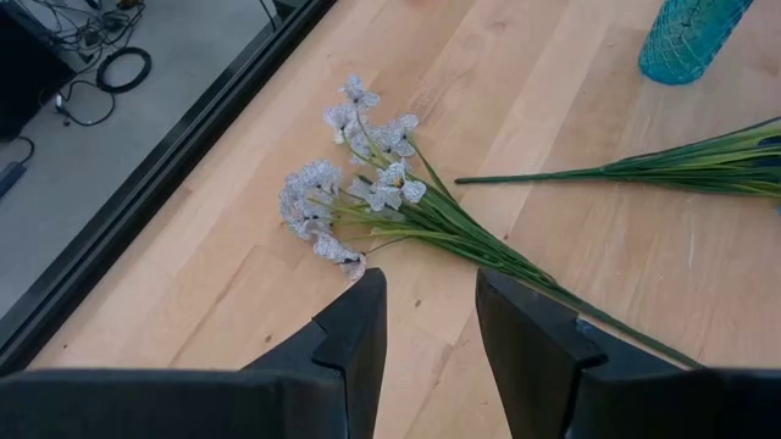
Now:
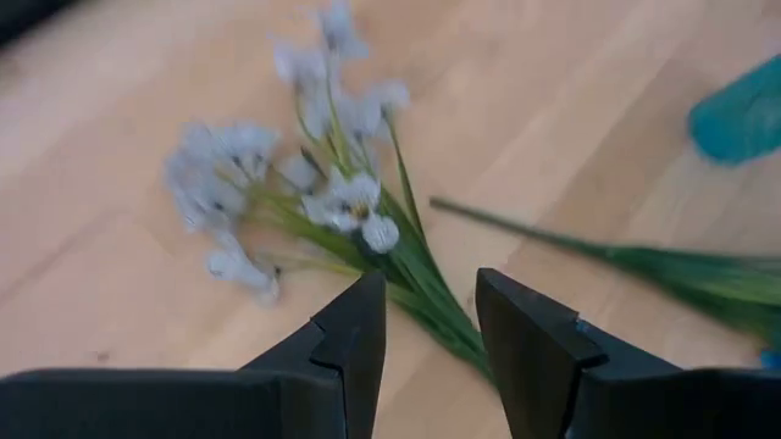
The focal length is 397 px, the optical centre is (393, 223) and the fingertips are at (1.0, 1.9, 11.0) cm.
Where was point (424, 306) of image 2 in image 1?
[467, 241]
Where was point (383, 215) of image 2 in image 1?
[413, 180]
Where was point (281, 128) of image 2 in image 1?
[342, 165]
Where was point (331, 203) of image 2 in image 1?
[380, 188]
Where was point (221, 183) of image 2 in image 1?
[314, 205]
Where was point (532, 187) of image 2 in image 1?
[528, 148]
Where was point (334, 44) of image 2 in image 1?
[356, 97]
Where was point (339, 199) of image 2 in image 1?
[384, 182]
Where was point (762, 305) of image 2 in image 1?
[741, 163]
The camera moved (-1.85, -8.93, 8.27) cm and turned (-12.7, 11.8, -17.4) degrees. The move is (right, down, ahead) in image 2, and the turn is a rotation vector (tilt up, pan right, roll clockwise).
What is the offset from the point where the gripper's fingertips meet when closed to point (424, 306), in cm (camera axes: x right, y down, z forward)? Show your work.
In image 1: (467, 241)
Lens distortion: small
With the camera's turn undone = (467, 241) rotated by (12.7, -11.8, 17.4) degrees = (390, 163)
Shift in y = 163 - 306 = -143 px
Pixels from centre = 163 - 223 = -60 px
Depth = (focal length * move down - pixels from centre * move ahead) / shift = (397 * (-8.93) - (-60) * 8.27) / (-143) = (-3545.21 - (-496.2)) / (-143) = -3049.01 / (-143) = 21.3 cm
Right of the camera = (x - centre x) * depth / focal length = (424 - 393) * 21.3 / 397 = 1.7 cm
Down from the camera = (y - centre y) * depth / focal length = (306 - 223) * 21.3 / 397 = 4.5 cm
Offset = (right, down, depth) - fingertips = (1.7, 4.5, 21.3) - (1.0, 1.9, 11.0) = (0.7, 2.6, 10.3) cm
Between the fingers? no
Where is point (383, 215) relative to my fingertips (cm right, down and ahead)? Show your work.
In image 1: (413, 180)
Lens distortion: small
With the camera's turn undone = (413, 180) rotated by (12.7, -11.8, 17.4) degrees = (357, 83)
Shift in y = 83 - 215 = -132 px
Pixels from centre = 83 - 223 = -140 px
Depth = (focal length * move down - pixels from centre * move ahead) / shift = (397 * (-8.93) - (-140) * 8.27) / (-132) = (-3545.21 - (-1157.8)) / (-132) = -2387.41 / (-132) = 18.1 cm
Right of the camera = (x - centre x) * depth / focal length = (383 - 393) * 18.1 / 397 = -0.5 cm
Down from the camera = (y - centre y) * depth / focal length = (215 - 223) * 18.1 / 397 = -0.4 cm
Offset = (right, down, depth) - fingertips = (-0.5, -0.4, 18.1) - (1.0, 1.9, 11.0) = (-1.5, -2.3, 7.1) cm
Between the fingers? no
